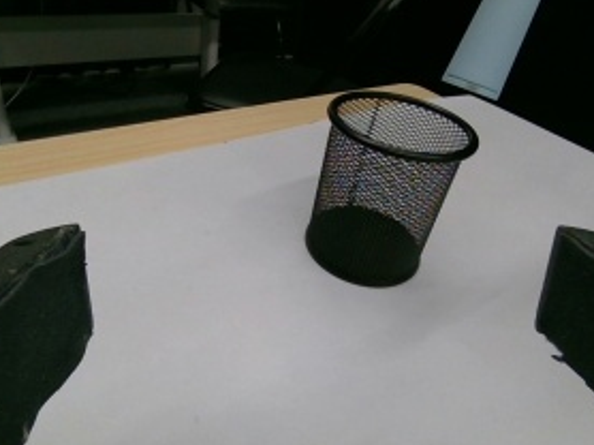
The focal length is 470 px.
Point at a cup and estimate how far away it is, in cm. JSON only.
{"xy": [409, 161], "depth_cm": 24.8}
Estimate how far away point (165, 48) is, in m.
1.662
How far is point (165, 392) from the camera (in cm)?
22.5
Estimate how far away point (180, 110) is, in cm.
191.0
